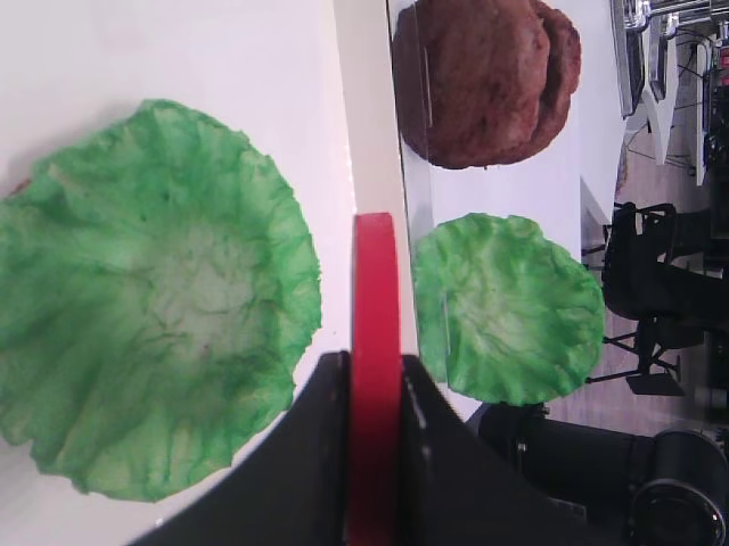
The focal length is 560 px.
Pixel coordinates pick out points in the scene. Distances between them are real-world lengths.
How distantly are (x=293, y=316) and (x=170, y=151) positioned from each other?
0.077 metres

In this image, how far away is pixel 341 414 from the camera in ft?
0.302

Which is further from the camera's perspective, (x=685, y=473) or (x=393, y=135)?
(x=685, y=473)

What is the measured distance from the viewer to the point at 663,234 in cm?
246.4

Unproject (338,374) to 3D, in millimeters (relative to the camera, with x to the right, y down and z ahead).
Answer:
(-5, 24, 104)

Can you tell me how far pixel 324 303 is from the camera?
0.260 metres

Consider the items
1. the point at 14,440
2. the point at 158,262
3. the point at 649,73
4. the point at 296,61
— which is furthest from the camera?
the point at 649,73

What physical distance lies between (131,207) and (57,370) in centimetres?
4.7

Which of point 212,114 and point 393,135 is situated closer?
point 212,114

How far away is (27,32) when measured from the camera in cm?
15.2

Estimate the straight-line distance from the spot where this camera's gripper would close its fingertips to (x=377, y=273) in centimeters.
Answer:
3.2

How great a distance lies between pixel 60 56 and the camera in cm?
16.0

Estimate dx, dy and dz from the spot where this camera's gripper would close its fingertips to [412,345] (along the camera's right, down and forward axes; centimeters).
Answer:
(2.3, 2.2, 16.8)

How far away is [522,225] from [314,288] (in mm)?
133

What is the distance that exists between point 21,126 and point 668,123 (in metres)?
1.662

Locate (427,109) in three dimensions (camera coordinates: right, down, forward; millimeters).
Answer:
(31, -69, 278)

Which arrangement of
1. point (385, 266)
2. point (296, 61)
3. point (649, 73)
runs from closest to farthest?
point (385, 266)
point (296, 61)
point (649, 73)

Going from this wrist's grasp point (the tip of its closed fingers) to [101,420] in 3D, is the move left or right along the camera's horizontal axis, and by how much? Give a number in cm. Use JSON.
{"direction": "left", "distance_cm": 7.2}

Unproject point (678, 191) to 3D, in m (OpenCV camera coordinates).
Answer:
(1.799, -0.329, 3.240)

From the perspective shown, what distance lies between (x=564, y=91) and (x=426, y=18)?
0.074 m

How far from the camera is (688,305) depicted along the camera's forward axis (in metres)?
2.381

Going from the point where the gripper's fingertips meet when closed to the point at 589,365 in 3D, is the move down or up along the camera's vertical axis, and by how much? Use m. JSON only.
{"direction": "down", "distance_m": 0.034}

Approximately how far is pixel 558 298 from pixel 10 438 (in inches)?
9.83

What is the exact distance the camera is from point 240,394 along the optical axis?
191 millimetres

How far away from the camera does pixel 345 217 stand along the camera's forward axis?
0.272 meters

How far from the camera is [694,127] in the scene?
1900mm

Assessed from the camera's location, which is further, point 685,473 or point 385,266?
point 685,473
